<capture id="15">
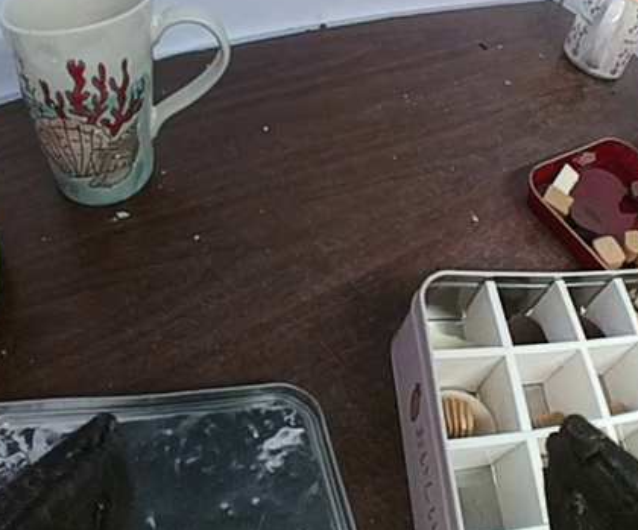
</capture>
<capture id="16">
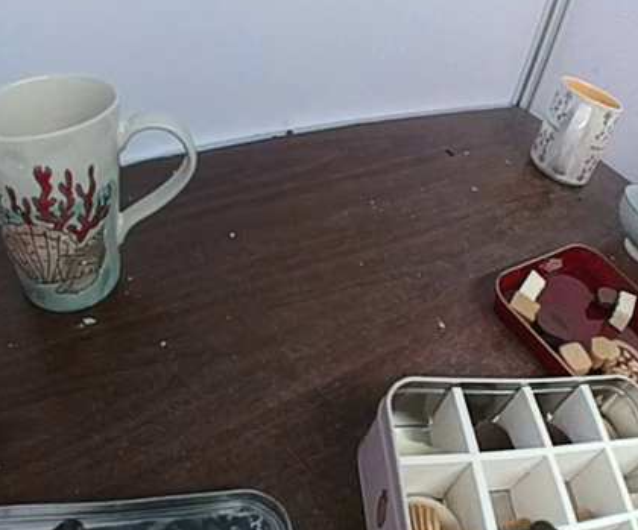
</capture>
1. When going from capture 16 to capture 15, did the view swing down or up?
down
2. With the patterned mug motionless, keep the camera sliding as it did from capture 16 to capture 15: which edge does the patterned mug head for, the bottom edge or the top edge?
the top edge
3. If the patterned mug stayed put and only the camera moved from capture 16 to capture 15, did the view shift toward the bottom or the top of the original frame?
the bottom
